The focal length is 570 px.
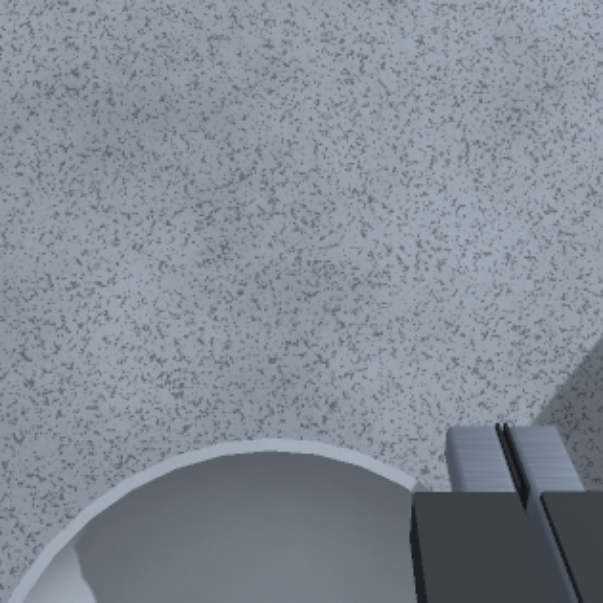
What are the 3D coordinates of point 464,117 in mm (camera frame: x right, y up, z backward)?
(59, 66, -198)

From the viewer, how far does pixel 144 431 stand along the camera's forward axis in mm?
195

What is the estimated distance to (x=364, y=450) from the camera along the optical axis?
0.626 ft

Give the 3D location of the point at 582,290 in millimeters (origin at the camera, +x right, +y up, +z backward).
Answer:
(99, 4, -191)

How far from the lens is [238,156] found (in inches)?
7.91

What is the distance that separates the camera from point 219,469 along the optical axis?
164 millimetres

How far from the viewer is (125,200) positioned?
0.661 ft

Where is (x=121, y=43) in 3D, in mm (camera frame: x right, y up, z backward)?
(-64, 93, -206)

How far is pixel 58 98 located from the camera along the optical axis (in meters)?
0.206

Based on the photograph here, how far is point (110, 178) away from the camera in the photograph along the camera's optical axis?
0.664 ft

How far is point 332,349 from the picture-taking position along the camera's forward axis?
0.194 metres

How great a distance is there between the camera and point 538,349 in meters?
0.190
